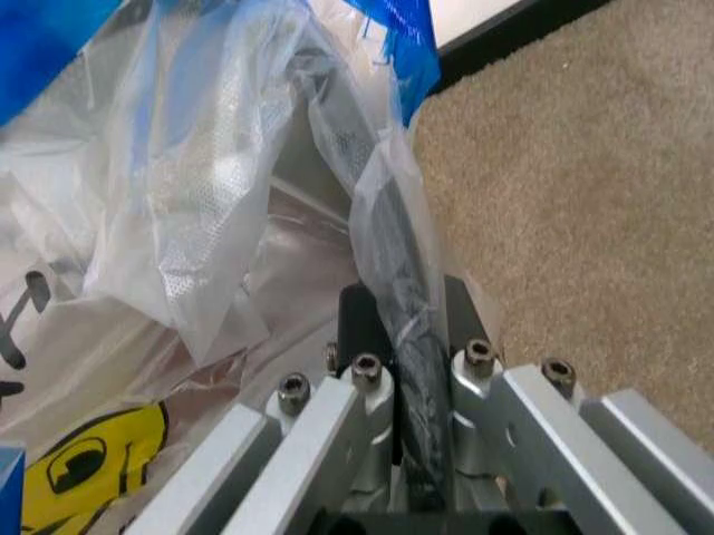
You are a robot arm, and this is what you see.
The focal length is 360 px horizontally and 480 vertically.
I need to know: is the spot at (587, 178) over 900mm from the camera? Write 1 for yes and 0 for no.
0

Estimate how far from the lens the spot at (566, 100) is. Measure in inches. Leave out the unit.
16.2

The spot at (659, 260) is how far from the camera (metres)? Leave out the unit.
0.330

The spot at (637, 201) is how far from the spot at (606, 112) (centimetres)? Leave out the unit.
8.7

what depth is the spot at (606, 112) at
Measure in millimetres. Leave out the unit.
390

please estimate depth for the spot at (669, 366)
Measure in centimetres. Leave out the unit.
30.2

